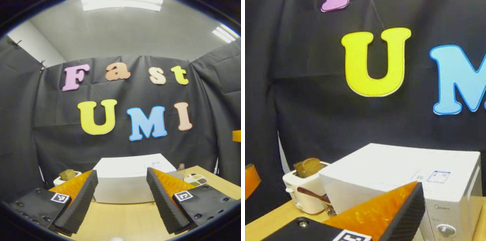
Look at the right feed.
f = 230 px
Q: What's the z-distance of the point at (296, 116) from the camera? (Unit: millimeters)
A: 1097 millimeters
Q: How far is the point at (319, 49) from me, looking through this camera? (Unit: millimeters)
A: 1031 millimeters
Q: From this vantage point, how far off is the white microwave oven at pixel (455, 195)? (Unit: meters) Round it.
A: 0.42 meters
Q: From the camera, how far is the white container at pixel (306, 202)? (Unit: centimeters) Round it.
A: 75 centimeters
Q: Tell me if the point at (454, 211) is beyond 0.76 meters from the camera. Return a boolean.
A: false
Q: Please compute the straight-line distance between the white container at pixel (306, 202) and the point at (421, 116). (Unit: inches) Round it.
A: 23 inches
